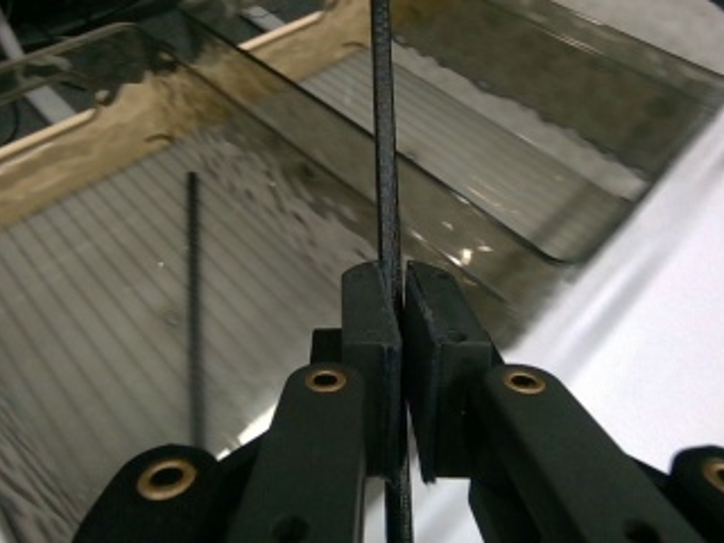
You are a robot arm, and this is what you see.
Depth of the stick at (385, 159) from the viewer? 4.4 in, roughly.
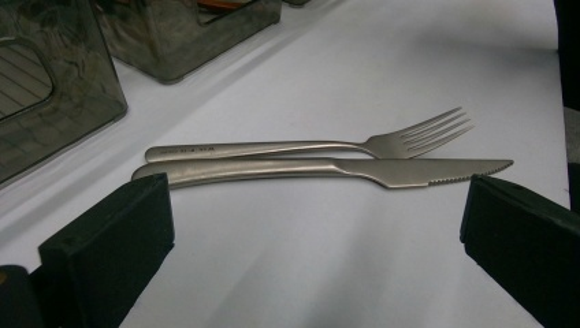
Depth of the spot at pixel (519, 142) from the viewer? 8.4 in, roughly.
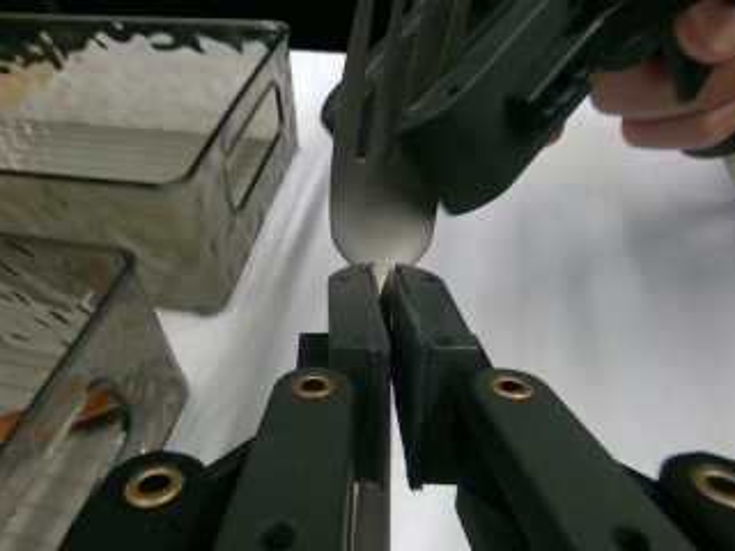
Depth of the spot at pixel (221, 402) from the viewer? 7.9 in, roughly.
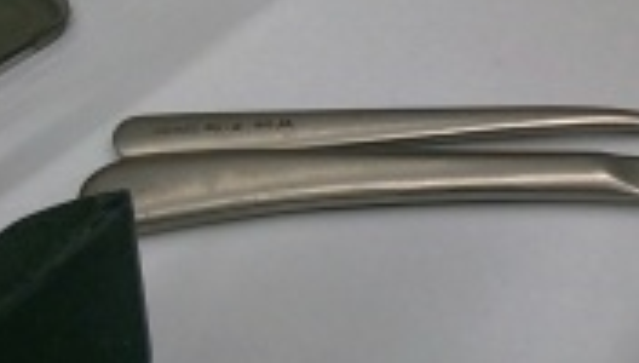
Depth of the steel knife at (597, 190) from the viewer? 6.4 in, roughly.
